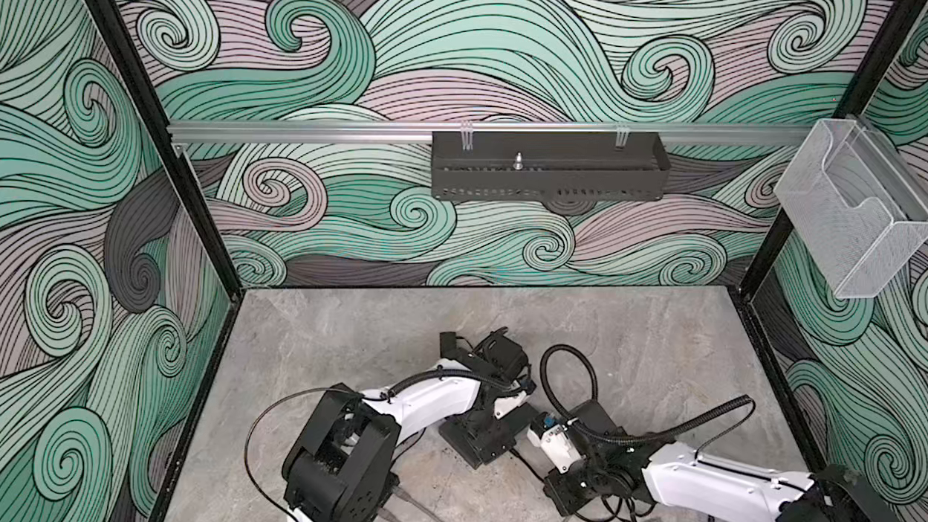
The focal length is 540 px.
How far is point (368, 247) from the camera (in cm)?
124.7
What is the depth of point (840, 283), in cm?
83.5
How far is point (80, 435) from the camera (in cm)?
79.3
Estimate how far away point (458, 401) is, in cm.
68.8
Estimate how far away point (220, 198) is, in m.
1.11
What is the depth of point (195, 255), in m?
1.13
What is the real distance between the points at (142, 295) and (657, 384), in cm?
97.2
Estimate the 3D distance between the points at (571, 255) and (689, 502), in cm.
73.7
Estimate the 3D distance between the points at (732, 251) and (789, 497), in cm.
86.9
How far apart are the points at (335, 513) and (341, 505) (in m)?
0.01
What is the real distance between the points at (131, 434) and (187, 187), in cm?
47.8
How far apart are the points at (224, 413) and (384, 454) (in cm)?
61.5
